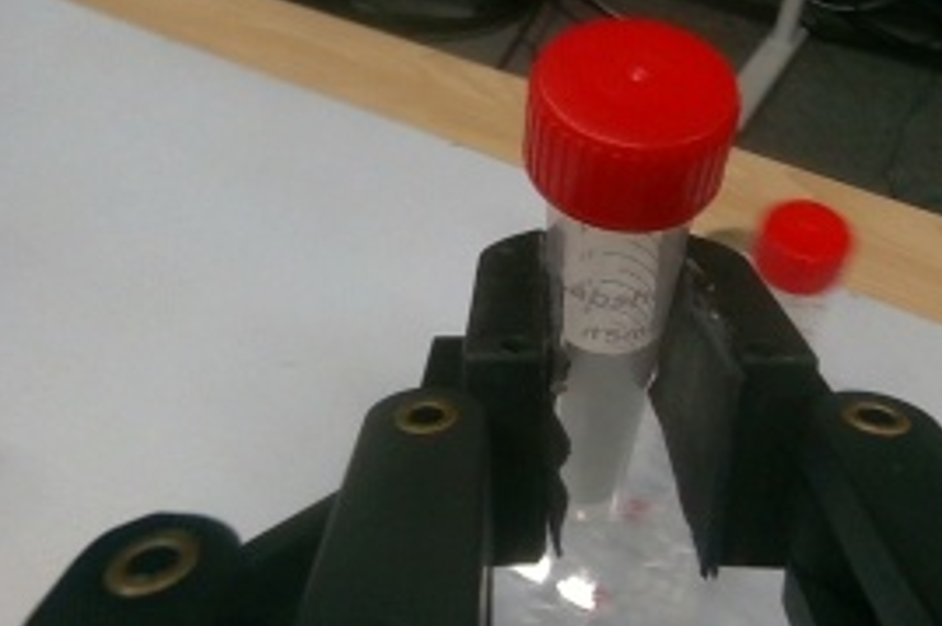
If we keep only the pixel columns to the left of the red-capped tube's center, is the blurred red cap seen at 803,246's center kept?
no
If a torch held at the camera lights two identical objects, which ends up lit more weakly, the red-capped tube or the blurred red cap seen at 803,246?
the blurred red cap
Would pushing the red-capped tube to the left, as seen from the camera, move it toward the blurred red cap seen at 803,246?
no
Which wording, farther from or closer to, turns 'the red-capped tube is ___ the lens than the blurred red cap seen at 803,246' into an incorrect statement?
farther from
